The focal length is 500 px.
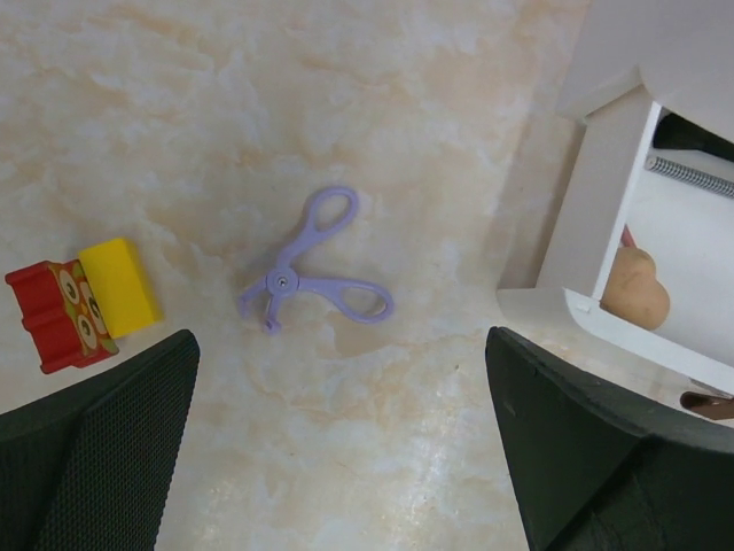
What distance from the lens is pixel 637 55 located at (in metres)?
0.27

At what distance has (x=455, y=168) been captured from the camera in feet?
1.06

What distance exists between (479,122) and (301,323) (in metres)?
0.17

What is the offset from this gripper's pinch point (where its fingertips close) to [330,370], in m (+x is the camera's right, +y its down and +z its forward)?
(-0.015, 0.038, 0.154)

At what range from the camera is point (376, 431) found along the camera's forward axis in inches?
12.08

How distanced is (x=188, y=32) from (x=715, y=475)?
32.4cm

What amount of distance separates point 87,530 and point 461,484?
10.76 inches

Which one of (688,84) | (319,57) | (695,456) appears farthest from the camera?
(319,57)

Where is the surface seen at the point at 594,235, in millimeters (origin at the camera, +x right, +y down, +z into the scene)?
(123, -21, 274)

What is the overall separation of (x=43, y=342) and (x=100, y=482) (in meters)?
0.16

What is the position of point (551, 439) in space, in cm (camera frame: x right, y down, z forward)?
(3.8, 3.4, 10.5)

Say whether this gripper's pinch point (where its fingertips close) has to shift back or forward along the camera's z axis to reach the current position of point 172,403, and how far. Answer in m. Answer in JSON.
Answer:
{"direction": "back", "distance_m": 0.027}

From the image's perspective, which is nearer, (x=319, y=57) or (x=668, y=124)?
(x=319, y=57)

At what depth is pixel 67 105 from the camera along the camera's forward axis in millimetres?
277

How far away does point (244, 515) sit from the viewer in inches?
11.40

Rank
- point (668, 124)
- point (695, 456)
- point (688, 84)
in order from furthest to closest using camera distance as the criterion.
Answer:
point (668, 124), point (688, 84), point (695, 456)

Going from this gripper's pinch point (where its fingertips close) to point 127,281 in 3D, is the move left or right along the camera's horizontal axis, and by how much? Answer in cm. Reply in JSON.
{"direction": "left", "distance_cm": 12.0}

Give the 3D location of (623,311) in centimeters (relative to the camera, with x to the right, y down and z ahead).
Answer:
(15.2, 2.2, 30.2)

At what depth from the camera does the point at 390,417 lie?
0.31 metres

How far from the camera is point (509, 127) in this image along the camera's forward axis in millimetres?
331

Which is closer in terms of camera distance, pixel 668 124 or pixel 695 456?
pixel 695 456

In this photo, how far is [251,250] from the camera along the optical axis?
29.6 centimetres

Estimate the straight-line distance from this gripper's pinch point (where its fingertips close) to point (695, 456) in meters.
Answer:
0.10

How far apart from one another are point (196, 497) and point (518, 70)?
0.34 meters

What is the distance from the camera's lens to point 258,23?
0.987ft

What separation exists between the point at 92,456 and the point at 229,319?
0.695 ft
